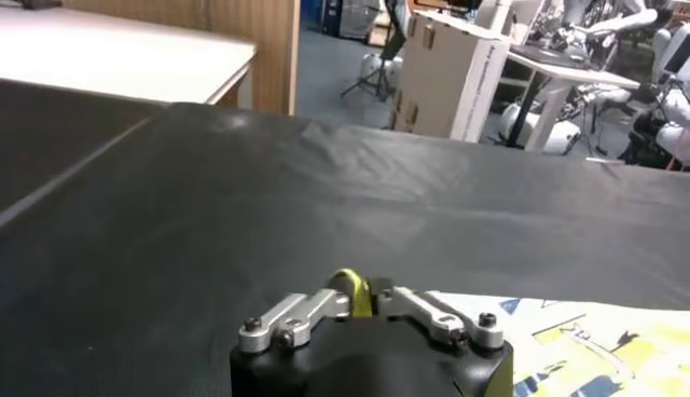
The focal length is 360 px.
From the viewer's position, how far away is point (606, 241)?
1.245ft

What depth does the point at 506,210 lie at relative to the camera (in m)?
0.404

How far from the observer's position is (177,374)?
0.201 meters

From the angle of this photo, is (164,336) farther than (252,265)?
No

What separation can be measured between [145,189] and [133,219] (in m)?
0.048

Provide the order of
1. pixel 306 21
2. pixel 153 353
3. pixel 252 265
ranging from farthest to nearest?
pixel 306 21 → pixel 252 265 → pixel 153 353

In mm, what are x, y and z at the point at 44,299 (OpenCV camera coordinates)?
(-196, 65, 228)

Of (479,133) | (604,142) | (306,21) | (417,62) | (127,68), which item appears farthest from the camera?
(306,21)

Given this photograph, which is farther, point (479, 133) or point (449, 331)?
point (479, 133)

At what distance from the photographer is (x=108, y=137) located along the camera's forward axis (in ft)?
1.368

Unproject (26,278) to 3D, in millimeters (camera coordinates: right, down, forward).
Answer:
(-218, 54, 240)

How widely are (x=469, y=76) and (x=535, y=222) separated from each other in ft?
2.727

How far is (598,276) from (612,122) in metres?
4.295

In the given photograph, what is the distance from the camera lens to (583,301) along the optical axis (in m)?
0.297

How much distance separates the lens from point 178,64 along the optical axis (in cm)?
73.5

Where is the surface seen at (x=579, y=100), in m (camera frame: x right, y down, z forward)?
(1.321, -0.557, 1.983)

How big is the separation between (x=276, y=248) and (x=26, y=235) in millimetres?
192

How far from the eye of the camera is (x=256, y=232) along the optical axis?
1.028 ft

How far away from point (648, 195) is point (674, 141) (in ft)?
5.399

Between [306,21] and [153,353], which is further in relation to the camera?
[306,21]

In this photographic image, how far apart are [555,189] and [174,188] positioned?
46.2cm

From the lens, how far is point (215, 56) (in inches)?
32.88

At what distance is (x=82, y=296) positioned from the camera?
0.770 ft
